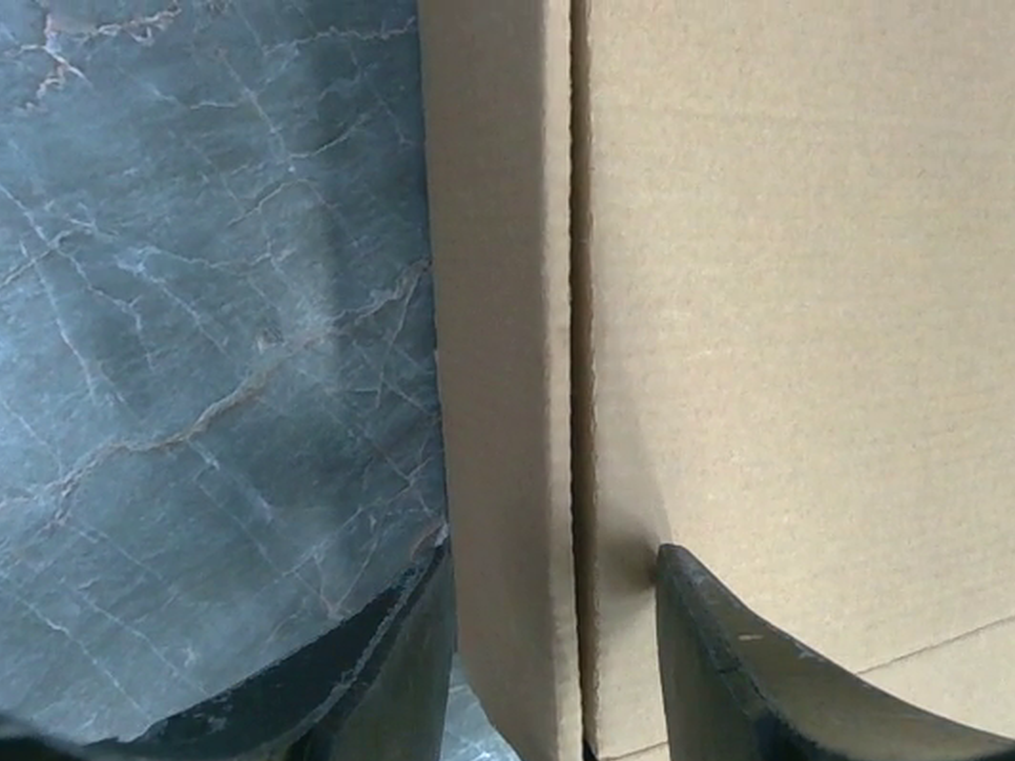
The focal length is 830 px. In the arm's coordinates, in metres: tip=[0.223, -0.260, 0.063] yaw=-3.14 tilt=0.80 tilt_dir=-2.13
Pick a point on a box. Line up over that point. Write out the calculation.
Box: at (867, 246)
Going straight down, the gripper lands at: (551, 563)
Offset right in the picture ≈ 0.065 m
Offset up in the picture ≈ 0.056 m
Picture right, in the arm's axes = (cos(yaw), sin(yaw)) = (cos(-3.14), sin(-3.14)) = (-1.000, -0.002)
Picture up, in the arm's axes = (-sin(yaw), cos(yaw)) = (0.002, -1.000)
Move = offset right × picture right + offset up × picture up = 0.065 × (-1.000, -0.002) + 0.056 × (0.002, -1.000) = (-0.065, -0.056) m
Goal = tip + move = (0.223, -0.260) + (-0.065, -0.056) = (0.158, -0.316) m
Distance to move = √((-0.065)² + (-0.056)²) = 0.086 m
Lined up already (within 0.02 m)? 0.086 ≥ 0.02, so no
